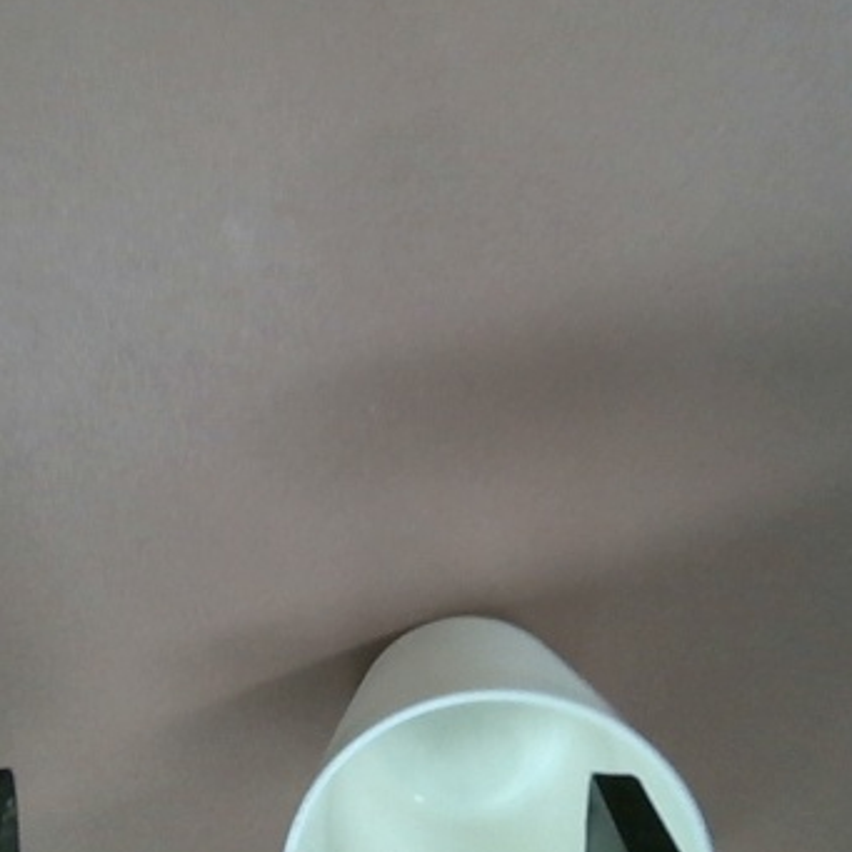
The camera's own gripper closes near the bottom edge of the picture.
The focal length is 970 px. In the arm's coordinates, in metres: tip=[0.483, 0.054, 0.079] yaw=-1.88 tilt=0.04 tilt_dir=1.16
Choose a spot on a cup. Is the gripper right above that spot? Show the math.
Cup: at (401, 793)
Where the gripper would land: (306, 807)
Gap right in the picture ≈ 0.016 m
Gap up in the picture ≈ -0.031 m
Picture right, in the arm's axes = (cos(yaw), sin(yaw)) = (cos(-1.88), sin(-1.88)) = (-0.304, -0.953)
Picture up, in the arm's axes = (-sin(yaw), cos(yaw)) = (0.953, -0.304)
Move = gap right * picture right + gap up * picture up = 0.016 * (-0.304, -0.953) + (-0.031) * (0.953, -0.304) = (-0.034, -0.006) m
Target = tip + move = (0.483, 0.054) + (-0.034, -0.006) = (0.449, 0.048) m
Length of the move = sqrt((-0.034)^2 + (-0.006)^2) = 0.035 m
Lined up (within 0.02 m)? 0.035 >= 0.02, so no
